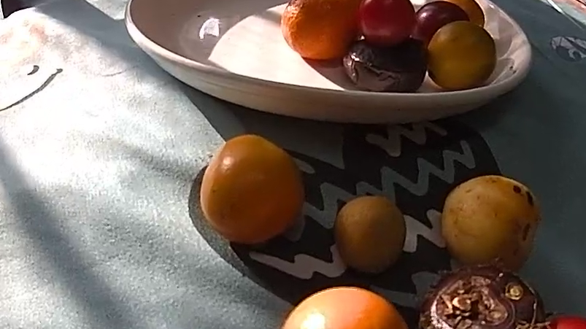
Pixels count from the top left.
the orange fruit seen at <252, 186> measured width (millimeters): 37
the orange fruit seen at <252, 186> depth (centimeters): 15
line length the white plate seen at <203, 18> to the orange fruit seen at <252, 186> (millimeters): 192
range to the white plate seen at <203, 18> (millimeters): 282
